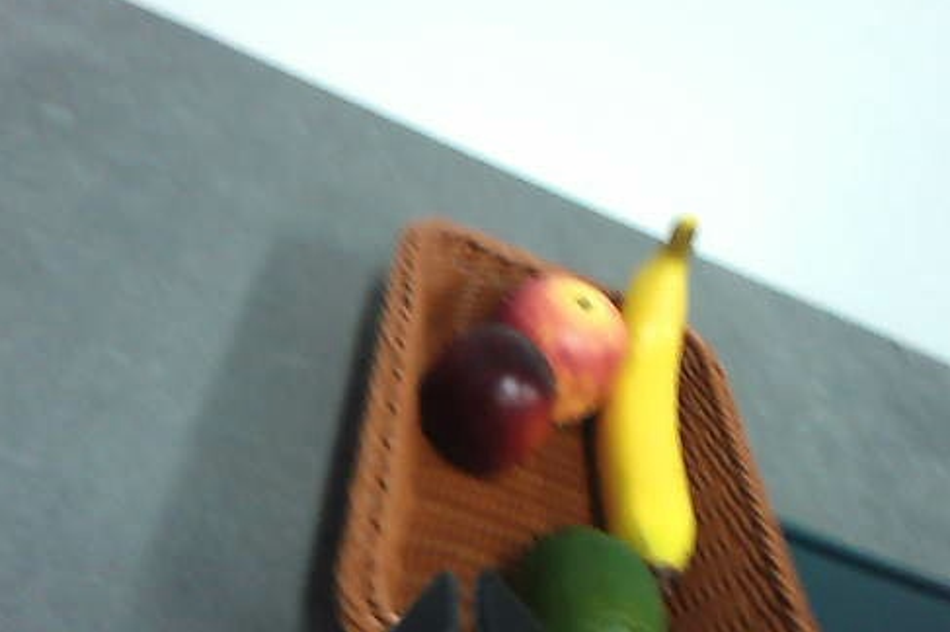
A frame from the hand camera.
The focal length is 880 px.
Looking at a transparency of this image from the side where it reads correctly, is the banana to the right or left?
Right.

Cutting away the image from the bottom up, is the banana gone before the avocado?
No.

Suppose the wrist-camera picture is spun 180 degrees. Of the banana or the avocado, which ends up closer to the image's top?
The avocado.

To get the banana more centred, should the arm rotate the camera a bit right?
Yes.

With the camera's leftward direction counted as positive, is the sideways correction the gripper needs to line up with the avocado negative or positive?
Negative.

